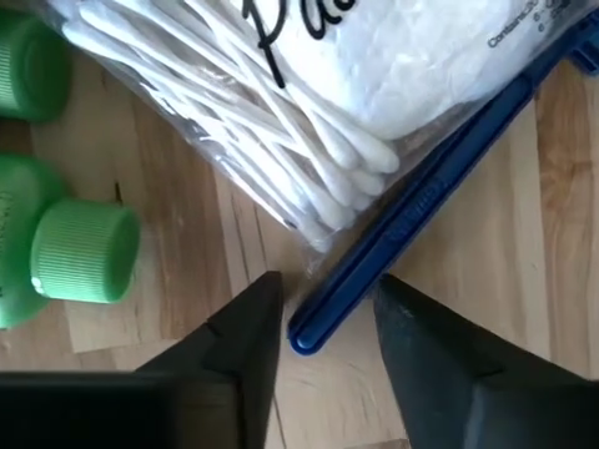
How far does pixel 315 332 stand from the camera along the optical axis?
9.7 centimetres

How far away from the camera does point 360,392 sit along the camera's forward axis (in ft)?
0.35

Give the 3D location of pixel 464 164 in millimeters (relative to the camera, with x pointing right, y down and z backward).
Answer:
(39, -14, -95)

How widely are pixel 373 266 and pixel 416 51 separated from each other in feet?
0.15

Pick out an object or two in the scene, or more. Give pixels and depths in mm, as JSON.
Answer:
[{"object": "blue stick", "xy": [452, 164], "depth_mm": 95}, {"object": "white pouch", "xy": [439, 51], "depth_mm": 76}]

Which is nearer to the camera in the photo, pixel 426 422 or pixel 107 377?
pixel 107 377

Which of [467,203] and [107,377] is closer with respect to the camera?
[107,377]

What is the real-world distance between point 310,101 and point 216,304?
56 mm

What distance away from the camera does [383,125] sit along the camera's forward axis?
0.267 ft

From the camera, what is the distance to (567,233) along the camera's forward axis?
111 mm

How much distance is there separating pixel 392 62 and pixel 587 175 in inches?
2.81

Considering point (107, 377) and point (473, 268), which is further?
point (473, 268)

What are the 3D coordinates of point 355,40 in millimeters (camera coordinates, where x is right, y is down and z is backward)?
(10, -33, -73)

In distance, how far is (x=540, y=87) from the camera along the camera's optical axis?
10.6cm

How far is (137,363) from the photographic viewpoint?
0.10 meters

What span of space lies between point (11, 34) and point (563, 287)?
0.14 m

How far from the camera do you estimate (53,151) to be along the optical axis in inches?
3.70

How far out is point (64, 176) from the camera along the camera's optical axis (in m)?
0.10
